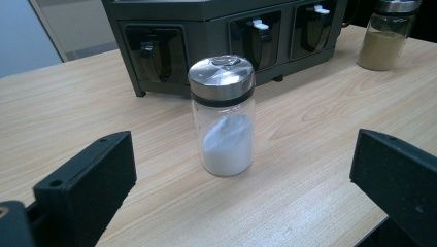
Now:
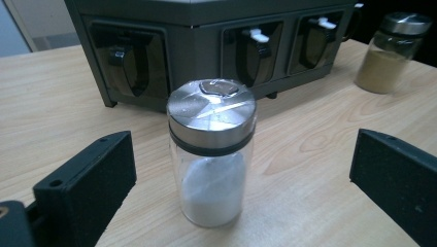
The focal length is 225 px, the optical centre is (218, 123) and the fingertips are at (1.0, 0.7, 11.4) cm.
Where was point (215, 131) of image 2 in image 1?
[222, 86]
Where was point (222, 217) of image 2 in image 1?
[234, 166]
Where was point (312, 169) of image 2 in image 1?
[313, 133]
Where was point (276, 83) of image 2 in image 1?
[281, 67]
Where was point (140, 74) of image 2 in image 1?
[164, 67]
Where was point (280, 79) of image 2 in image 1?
[284, 63]
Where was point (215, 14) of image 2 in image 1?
[223, 9]
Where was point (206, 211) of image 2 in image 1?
[221, 161]
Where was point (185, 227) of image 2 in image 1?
[205, 177]
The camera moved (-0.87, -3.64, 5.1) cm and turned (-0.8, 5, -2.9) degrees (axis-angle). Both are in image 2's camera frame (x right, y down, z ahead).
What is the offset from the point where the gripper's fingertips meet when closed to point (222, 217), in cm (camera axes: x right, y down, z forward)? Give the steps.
In image 1: (234, 166)
Lens distortion: small
Corrected for the turn = (234, 166) rotated by (0.8, -5, 2.9) degrees = (212, 163)
Shift in y = 163 − 217 = -54 px
Pixels from centre = 163 − 123 = 40 px
Depth = (focal length × move down − pixels from centre × move ahead) / shift = (225 × (-3.64) − 40 × 5.1) / (-54) = (-819 − 204) / (-54) = -1023 / (-54) = 18.9 cm
Right of the camera = (x − centre x) × depth / focal length = (222 − 218) × 18.9 / 225 = 0.3 cm
Down from the camera = (y − centre y) × depth / focal length = (217 − 123) × 18.9 / 225 = 7.9 cm
From the fingertips = (right, down, depth) − fingertips = (0.3, 7.9, 18.9) − (1.0, 0.7, 11.4) = (-0.7, 7.2, 7.5) cm
Would the fingertips close on that exact spot? no
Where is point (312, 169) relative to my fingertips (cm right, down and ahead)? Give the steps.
In image 1: (313, 133)
Lens distortion: small
Corrected for the turn = (313, 133) rotated by (0.8, -5, 2.9) degrees = (290, 134)
Shift in y = 134 − 169 = -35 px
Pixels from centre = 134 − 123 = 11 px
Depth = (focal length × move down − pixels from centre × move ahead) / shift = (225 × (-3.64) − 11 × 5.1) / (-35) = (-819 − 56.1) / (-35) = -875.1 / (-35) = 25.0 cm
Right of the camera ≈ 10.6 cm
Down from the camera ≈ 5.1 cm
From the fingertips = (right, down, depth) − fingertips = (10.6, 5.1, 25.0) − (1.0, 0.7, 11.4) = (9.6, 4.4, 13.6) cm
Would the fingertips close on that exact spot? no
